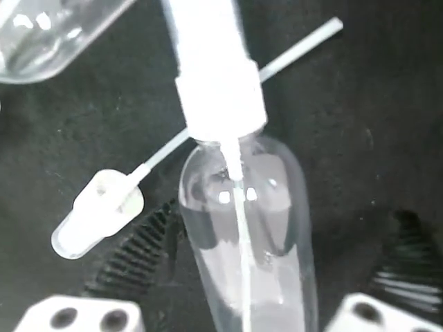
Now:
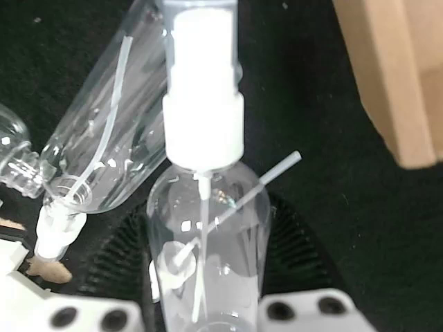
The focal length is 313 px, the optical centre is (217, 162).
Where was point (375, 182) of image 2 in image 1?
[407, 125]
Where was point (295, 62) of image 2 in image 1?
out of view
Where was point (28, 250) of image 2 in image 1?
out of view
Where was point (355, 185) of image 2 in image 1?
[379, 125]
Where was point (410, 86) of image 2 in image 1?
out of view
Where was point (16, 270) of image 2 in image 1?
out of view
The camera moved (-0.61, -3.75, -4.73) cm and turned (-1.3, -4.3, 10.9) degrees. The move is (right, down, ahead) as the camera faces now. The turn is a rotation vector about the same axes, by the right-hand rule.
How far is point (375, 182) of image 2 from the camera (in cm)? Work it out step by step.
Same point in image 1: (407, 125)
Lens distortion: small
Corrected for the turn = (407, 125) rotated by (1.3, 4.3, -10.9) degrees = (430, 76)
Disparity in y = 76 − 182 = -106 px
Pixels from centre = 76 − 162 = -86 px
Depth = (focal length × move down − pixels from centre × move ahead) / disparity = (313 × (-3.75) − (-86) × (-4.73)) / (-106) = (-1173.75 − 406.78) / (-106) = -1580.53 / (-106) = 14.9 cm
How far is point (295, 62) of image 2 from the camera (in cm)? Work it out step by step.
Same point in image 1: out of view, so can't triangulate
Depth ≈ 12.5 cm
